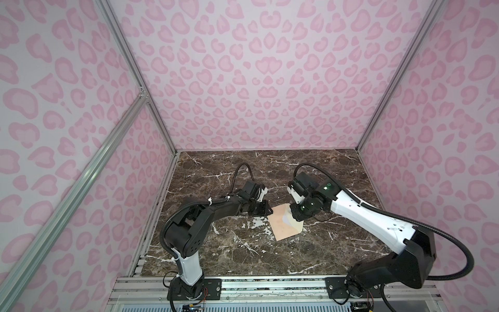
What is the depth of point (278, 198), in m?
1.010
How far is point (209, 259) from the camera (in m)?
0.825
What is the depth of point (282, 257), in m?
0.827
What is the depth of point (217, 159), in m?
1.190
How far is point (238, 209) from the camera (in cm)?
68.1
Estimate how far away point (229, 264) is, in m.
0.811
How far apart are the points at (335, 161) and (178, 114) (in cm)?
94.8
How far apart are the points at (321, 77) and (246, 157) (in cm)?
59.1
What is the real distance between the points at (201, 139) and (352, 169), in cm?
92.5
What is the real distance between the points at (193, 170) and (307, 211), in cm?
72.6
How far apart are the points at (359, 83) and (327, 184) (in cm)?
66.5
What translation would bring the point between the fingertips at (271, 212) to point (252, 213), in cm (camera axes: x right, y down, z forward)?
-8.7, -1.9, -10.4
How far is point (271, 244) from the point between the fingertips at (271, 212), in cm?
14.2
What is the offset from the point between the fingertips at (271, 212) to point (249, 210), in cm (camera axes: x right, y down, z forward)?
-9.9, -3.2, -11.6
